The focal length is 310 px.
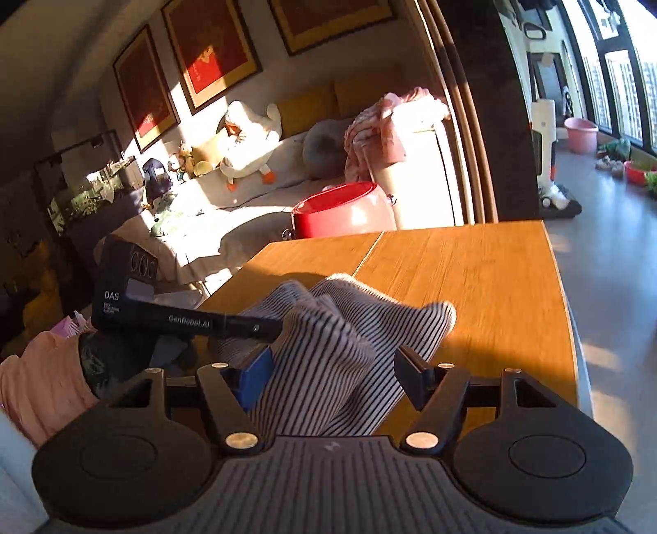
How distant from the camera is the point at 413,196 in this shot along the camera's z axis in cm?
86.8

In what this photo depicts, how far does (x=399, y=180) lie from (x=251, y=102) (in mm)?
1451

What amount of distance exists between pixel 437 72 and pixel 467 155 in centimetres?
31.0

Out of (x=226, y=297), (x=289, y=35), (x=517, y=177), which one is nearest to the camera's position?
(x=226, y=297)

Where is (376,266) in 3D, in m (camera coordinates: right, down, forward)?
(0.063, -0.018, 0.427)

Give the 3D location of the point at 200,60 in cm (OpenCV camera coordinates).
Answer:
(-96.1, -159.4, 166.5)

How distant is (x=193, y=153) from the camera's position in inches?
81.40

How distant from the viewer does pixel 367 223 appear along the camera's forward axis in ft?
2.213

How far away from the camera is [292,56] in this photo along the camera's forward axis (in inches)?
58.07

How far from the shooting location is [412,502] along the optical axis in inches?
1.50

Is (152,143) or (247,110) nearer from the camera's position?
(247,110)

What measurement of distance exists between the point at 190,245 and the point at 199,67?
142.3 cm

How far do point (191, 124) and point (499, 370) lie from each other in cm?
254.8

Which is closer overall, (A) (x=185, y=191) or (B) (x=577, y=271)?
(B) (x=577, y=271)

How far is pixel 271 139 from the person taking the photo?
1.635 metres

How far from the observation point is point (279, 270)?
524mm

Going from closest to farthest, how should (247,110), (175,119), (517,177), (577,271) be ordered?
(577,271)
(517,177)
(247,110)
(175,119)

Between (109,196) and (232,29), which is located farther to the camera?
(109,196)

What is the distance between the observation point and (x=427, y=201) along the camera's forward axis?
86.4 centimetres

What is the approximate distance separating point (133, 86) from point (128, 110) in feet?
0.869

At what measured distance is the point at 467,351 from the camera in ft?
0.805

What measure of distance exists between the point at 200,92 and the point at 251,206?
47.67 inches

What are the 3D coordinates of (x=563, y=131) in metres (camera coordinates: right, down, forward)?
(2.494, -1.592, 2.308)
